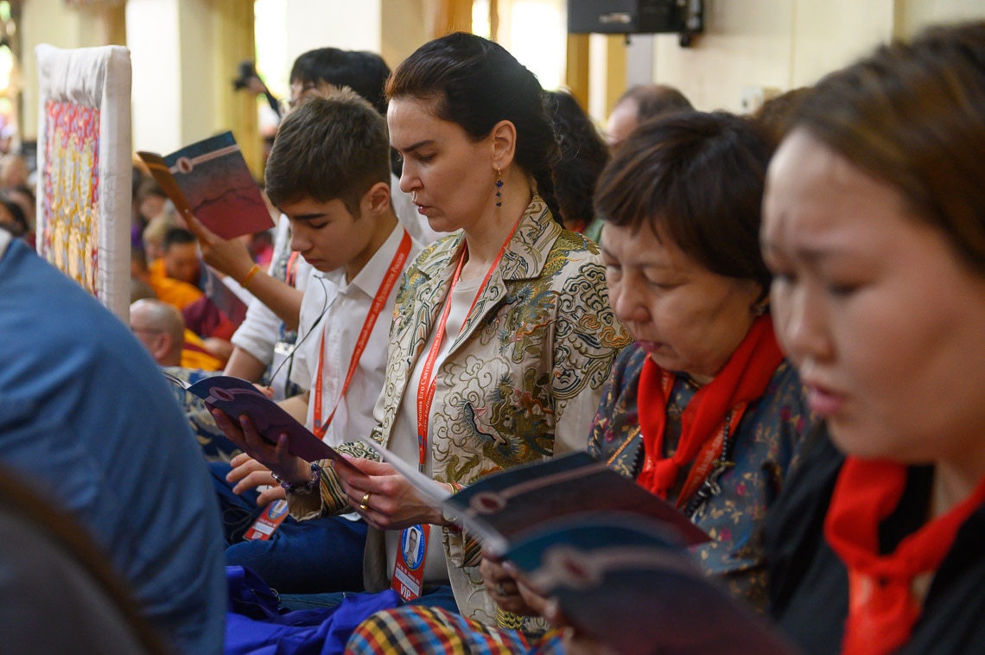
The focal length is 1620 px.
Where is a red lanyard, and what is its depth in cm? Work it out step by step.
Position in the image: (435, 347)
Endpoints: (417, 466), (520, 218)
Size in the image = √((520 − 417)² + (466 − 218)²) = 269 px
True size ≈ 29.3 cm
Distance from the camera = focal length × true size / size in the image = 1620 × 29.3 / 269 = 176.5 cm
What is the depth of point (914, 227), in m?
1.070
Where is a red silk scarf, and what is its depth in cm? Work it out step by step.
Position in the image: (703, 405)
Endpoints: (637, 480), (774, 336)
Size in the image = √((774 − 637)² + (480 − 336)²) = 199 px
True size ≈ 17.3 cm
Distance from the camera = focal length × true size / size in the image = 1620 × 17.3 / 199 = 140.8 cm
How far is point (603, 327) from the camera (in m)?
1.694
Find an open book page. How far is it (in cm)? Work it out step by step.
Position in the image: (557, 499)
Endpoints: (449, 499), (708, 535)
Size in the image = √((708 − 449)² + (535 − 499)²) = 261 px
True size ≈ 19.7 cm
Distance from the camera = focal length × true size / size in the image = 1620 × 19.7 / 261 = 122.3 cm
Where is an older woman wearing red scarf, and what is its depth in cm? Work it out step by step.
Position in the image: (676, 365)
Endpoints: (554, 645), (754, 128)
Size in the image = √((754 − 554)² + (645 − 128)²) = 554 px
True size ≈ 47.9 cm
Distance from the camera = focal length × true size / size in the image = 1620 × 47.9 / 554 = 140.1 cm
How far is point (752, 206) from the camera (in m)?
1.379
